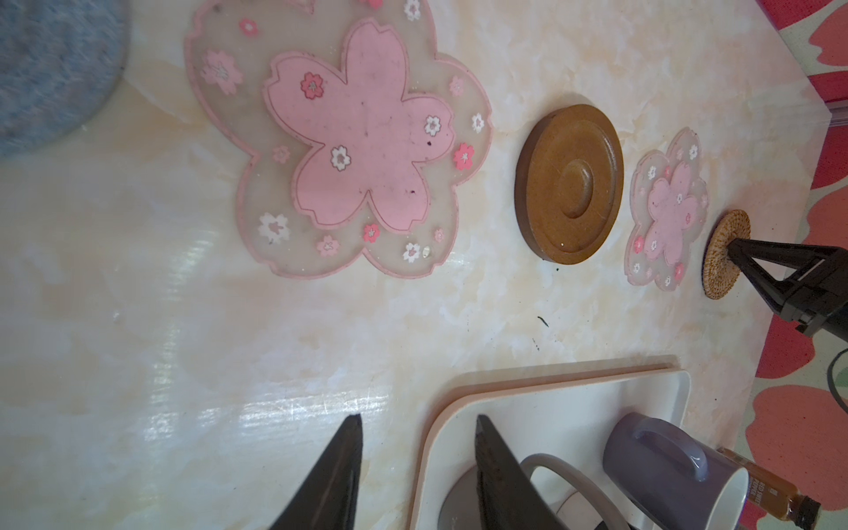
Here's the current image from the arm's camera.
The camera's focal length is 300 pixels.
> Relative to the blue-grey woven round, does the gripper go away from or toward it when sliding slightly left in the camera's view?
toward
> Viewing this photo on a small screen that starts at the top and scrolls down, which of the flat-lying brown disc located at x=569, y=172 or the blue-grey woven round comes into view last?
the flat-lying brown disc
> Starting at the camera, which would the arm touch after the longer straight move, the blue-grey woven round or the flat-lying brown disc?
the flat-lying brown disc
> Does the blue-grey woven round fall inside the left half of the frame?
yes
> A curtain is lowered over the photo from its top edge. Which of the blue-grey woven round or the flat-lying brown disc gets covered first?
the blue-grey woven round
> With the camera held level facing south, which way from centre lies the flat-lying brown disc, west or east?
west
